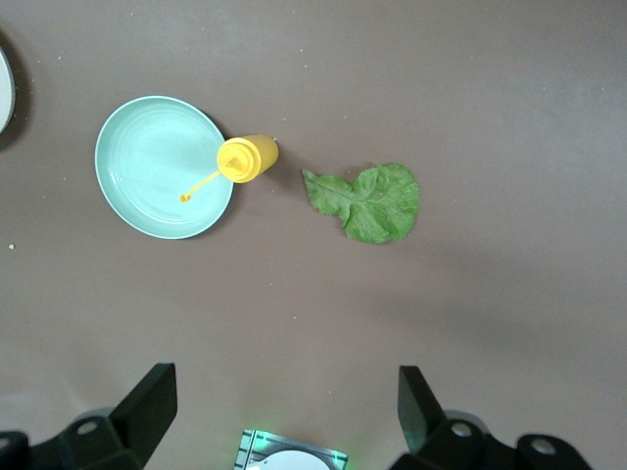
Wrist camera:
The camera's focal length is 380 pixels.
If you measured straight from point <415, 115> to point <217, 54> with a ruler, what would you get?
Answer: My estimate is 27.5 centimeters.
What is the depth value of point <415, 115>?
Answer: 50.4 centimeters from the camera.
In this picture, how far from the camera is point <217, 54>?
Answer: I'd say 49.9 centimeters.
